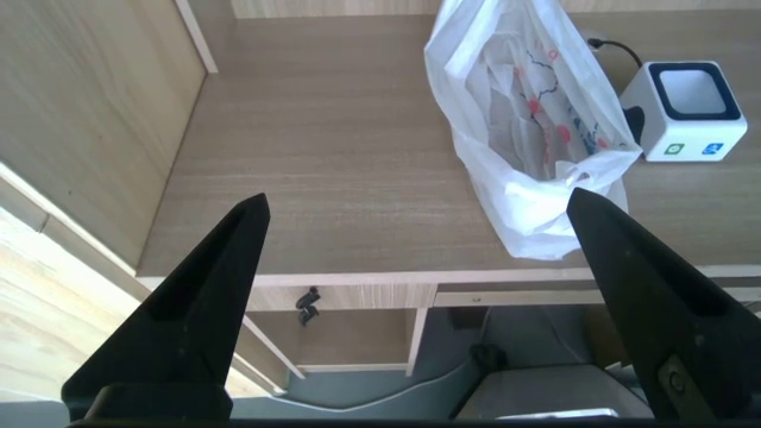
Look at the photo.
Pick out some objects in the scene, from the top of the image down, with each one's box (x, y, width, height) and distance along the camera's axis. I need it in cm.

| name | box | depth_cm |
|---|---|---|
| white plastic bag | [424, 0, 217, 259] | 51.2 |
| white cube device | [621, 62, 127, 100] | 44.8 |

